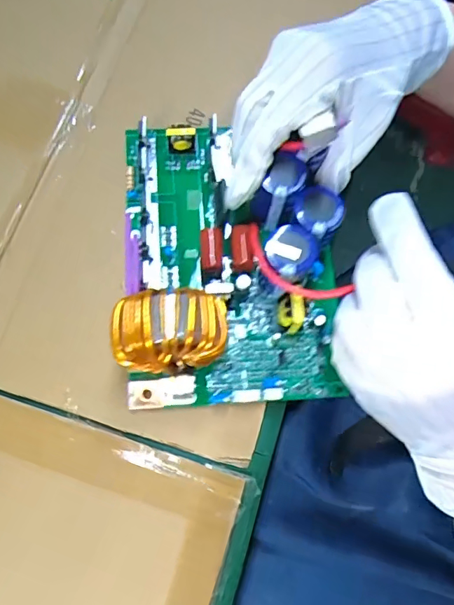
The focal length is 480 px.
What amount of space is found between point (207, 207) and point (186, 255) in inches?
1.50

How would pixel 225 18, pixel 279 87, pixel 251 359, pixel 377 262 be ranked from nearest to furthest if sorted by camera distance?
pixel 377 262
pixel 279 87
pixel 251 359
pixel 225 18

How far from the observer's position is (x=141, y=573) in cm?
34.6

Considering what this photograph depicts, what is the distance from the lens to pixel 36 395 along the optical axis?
0.30 m

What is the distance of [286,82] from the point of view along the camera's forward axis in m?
0.27

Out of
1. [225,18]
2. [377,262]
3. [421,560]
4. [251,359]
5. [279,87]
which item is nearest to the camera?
[377,262]

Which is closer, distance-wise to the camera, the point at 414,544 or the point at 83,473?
the point at 83,473

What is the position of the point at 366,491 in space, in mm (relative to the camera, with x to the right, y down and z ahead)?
(111, 150, 377)

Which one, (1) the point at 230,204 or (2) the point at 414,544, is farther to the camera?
(2) the point at 414,544

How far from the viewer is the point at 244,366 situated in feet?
0.99

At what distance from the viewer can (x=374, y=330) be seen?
0.23m

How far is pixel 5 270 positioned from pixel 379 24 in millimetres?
276

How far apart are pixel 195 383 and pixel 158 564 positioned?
0.510ft

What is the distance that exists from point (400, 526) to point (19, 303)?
0.34m

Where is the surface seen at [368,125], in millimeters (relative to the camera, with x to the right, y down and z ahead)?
(86, -107, 288)

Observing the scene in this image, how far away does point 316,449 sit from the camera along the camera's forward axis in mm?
361

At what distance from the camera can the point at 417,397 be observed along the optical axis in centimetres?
22.1

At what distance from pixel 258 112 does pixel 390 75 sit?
79 millimetres

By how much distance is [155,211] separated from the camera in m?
0.33

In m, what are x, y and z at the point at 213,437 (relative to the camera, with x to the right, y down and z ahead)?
(-0.009, 0.085, 0.298)

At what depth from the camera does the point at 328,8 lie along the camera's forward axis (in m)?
0.41

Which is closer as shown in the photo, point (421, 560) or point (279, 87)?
point (279, 87)

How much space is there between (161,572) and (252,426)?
0.478 feet
